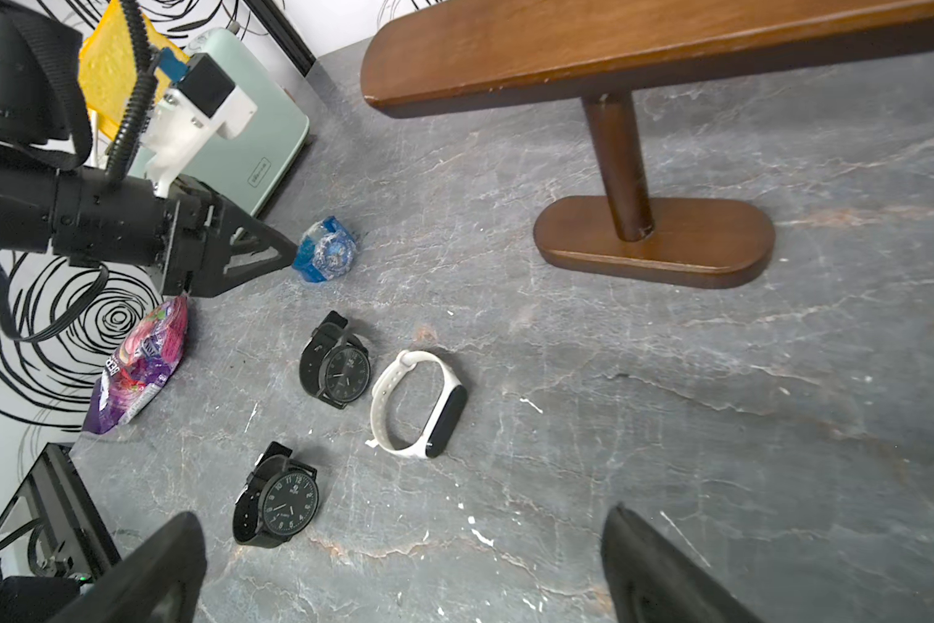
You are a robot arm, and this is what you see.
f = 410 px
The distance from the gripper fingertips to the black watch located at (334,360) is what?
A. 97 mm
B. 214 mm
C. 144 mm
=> B
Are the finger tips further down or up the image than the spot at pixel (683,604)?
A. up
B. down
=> A
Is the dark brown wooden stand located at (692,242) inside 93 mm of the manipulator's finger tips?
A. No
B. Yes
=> A
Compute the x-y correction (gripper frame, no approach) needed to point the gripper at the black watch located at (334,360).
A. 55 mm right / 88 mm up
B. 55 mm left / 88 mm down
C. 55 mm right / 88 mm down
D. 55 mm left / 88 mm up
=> B
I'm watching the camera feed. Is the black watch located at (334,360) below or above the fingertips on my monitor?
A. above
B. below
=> A
